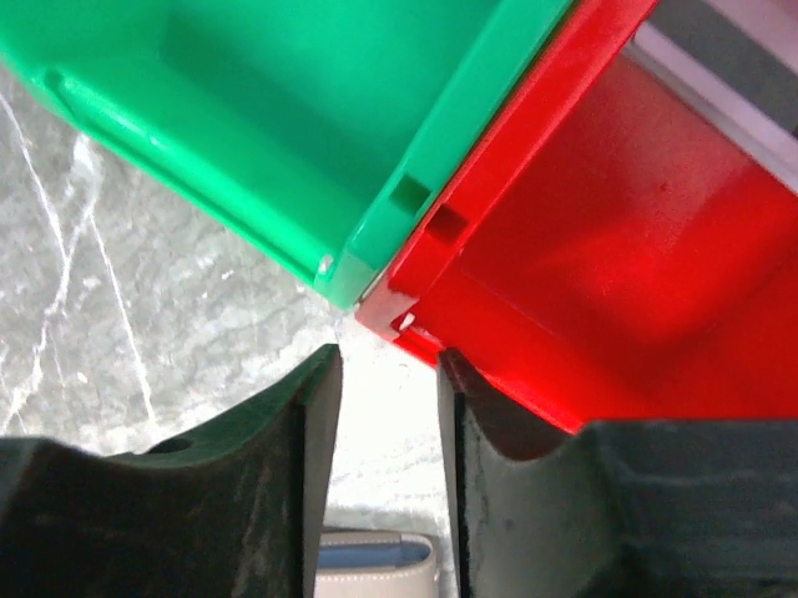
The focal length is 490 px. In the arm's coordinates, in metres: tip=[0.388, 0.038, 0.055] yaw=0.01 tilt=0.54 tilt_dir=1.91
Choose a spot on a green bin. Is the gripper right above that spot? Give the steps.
Green bin: at (314, 121)
Going straight down, the gripper lands at: (422, 296)
Error right in the image ~ -0.039 m
Error up in the image ~ 0.064 m
Image right, in the arm's axes = (cos(yaw), sin(yaw)) = (cos(0.01), sin(0.01)) = (1.000, 0.010)
Image up, in the arm's axes = (-sin(yaw), cos(yaw)) = (-0.010, 1.000)
Move = error right * image right + error up * image up = -0.039 * (1.000, 0.010) + 0.064 * (-0.010, 1.000) = (-0.040, 0.064) m
Goal = tip + move = (0.388, 0.038) + (-0.040, 0.064) = (0.348, 0.102) m
Length of the move = sqrt((-0.040)**2 + 0.064**2) = 0.075 m
Lined up (within 0.02 m)? 0.075 >= 0.02, so no
